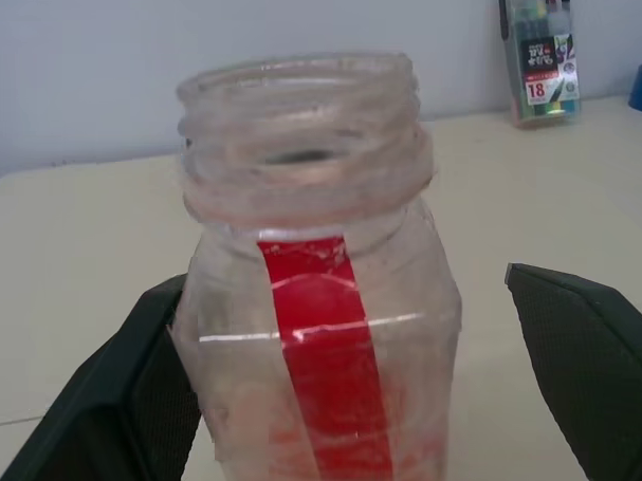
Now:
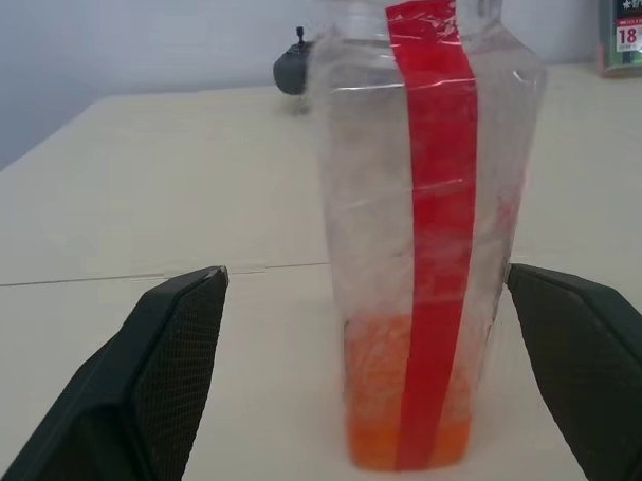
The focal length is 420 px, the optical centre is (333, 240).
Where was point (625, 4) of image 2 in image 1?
[530, 61]
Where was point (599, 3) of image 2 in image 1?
[506, 60]
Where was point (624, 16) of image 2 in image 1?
[531, 72]
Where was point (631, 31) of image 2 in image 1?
[539, 85]
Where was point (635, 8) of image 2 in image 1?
[539, 65]
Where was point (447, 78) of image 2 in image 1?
moved
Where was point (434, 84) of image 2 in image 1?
moved
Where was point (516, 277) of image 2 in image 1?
on the gripper
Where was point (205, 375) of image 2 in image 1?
on the gripper
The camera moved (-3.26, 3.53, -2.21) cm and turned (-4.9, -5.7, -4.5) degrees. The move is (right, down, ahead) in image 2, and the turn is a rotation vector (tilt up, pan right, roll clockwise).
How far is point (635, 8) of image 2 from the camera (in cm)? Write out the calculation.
In image 1: (539, 65)
Lens distortion: small
Without the rotation = (539, 65) rotated by (4.9, 5.7, 4.5) degrees = (620, 30)
Disparity in y = 30 - 8 = 22 px
Pixels from centre = 30 - 240 = -210 px
Depth = (focal length * move down - pixels from centre * move ahead) / disparity = (420 * 3.53 - (-210) * (-2.21)) / 22 = (1482.6 - 464.1) / 22 = 1018.5 / 22 = 46.3 cm
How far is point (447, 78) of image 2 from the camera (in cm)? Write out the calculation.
In image 1: it moved, so can't triangulate
Estimated depth ≈ 8.5 cm
